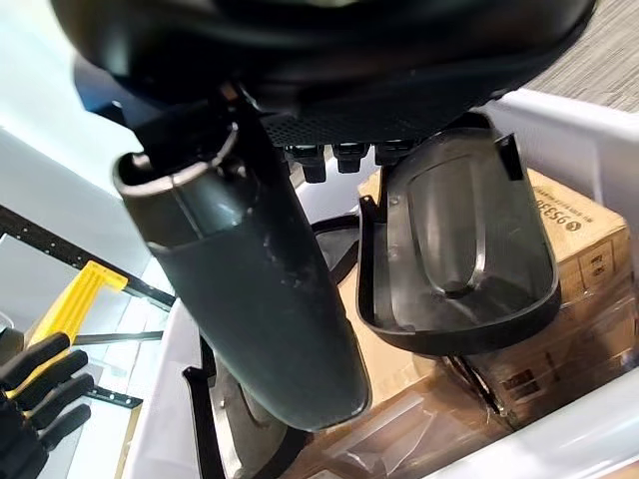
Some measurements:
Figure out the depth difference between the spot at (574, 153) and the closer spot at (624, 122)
0.042 m
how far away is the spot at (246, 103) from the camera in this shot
0.058 m
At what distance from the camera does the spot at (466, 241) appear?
0.191 m
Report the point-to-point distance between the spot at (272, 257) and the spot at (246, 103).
0.031 m
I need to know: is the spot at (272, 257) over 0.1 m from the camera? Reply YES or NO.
NO
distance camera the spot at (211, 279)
0.063 m
